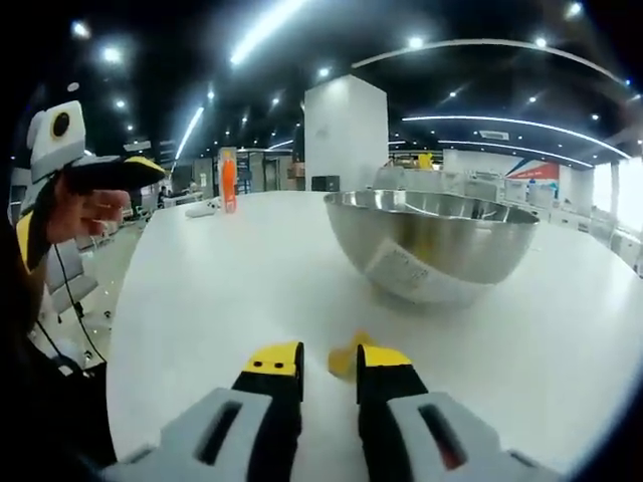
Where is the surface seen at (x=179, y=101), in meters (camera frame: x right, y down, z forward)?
(-3.112, -2.895, 2.757)

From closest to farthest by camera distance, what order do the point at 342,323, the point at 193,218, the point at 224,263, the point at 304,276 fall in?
the point at 342,323, the point at 304,276, the point at 224,263, the point at 193,218

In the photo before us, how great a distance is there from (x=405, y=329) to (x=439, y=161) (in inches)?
325.31

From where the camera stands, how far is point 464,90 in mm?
2687

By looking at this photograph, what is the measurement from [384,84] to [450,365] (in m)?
4.430

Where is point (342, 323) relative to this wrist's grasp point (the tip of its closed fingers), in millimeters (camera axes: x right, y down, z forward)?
(-2, 13, 41)

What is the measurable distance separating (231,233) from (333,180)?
263.6 centimetres

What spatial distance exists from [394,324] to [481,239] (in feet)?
0.345

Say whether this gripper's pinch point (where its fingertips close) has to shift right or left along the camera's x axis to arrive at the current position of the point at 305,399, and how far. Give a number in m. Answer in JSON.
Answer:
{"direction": "left", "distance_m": 0.026}

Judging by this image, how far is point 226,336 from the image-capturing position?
0.475 feet

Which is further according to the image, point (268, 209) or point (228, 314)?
point (268, 209)

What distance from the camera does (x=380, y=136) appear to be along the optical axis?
3.323 m

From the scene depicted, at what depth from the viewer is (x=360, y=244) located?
13.4cm

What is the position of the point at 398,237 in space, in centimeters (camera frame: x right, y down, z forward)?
(3.6, -0.3, 10.9)

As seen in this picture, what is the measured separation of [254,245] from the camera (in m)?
0.366

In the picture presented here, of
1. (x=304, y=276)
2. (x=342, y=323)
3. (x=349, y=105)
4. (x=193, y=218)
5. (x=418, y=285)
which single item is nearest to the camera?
(x=418, y=285)

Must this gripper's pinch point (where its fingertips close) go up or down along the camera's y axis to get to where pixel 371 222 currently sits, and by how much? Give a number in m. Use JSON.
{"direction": "up", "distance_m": 0.067}

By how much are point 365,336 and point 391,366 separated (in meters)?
0.068

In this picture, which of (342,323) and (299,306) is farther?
(299,306)

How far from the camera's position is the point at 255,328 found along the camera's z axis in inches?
6.25

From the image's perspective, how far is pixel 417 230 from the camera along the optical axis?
10.0 centimetres

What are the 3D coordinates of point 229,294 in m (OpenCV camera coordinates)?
(-0.111, 0.057, 0.208)

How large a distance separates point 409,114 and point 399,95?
106.1 cm

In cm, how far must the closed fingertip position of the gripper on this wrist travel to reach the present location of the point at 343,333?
3.2

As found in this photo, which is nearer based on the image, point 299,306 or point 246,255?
point 299,306

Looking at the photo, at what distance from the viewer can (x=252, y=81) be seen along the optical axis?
283.2 cm

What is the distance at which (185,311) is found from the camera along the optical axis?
16.8 cm
